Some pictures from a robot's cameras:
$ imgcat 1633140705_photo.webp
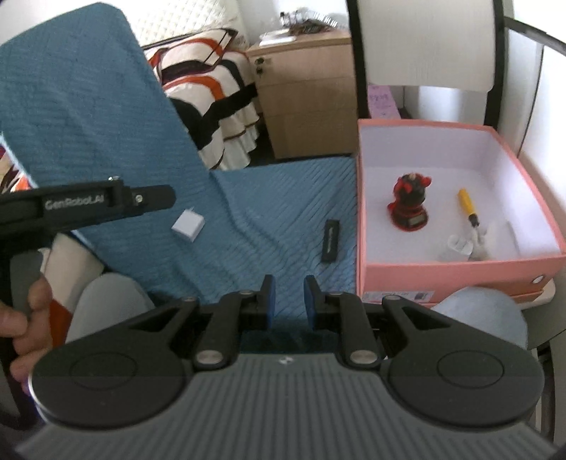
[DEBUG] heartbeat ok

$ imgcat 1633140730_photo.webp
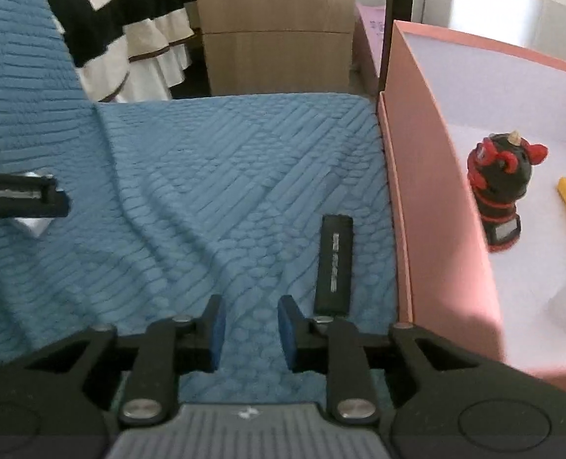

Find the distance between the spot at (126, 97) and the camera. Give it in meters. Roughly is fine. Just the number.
0.61
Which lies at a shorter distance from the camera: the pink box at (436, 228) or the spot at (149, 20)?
pink box at (436, 228)
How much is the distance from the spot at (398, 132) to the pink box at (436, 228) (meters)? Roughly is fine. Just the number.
0.14
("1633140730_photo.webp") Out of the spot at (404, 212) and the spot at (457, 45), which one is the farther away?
spot at (457, 45)
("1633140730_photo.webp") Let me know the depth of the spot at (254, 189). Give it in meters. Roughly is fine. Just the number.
0.32
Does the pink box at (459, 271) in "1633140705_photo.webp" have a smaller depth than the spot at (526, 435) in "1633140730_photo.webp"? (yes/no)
no
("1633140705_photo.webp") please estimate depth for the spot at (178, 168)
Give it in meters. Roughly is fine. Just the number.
0.55
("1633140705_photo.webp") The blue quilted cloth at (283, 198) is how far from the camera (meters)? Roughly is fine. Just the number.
0.54
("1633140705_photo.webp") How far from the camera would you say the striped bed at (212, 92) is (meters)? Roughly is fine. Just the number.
0.78
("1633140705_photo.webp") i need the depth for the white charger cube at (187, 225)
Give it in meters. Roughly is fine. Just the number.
0.51
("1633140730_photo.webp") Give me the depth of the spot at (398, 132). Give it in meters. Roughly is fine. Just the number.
0.30
